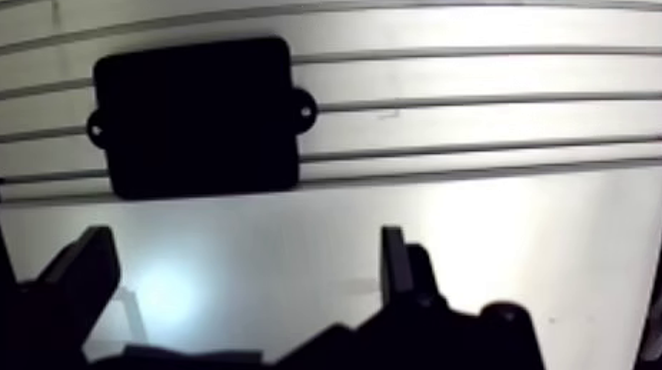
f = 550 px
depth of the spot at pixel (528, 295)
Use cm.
That's 59.8 centimeters.
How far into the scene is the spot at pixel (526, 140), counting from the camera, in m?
Roughly 0.552 meters from the viewpoint.
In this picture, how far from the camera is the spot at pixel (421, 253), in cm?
Close to 15.2 centimeters.
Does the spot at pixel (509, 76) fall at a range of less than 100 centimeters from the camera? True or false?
True
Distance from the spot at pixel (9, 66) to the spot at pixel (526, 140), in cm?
approx 56.8 centimeters
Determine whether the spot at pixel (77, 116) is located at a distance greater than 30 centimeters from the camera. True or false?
True
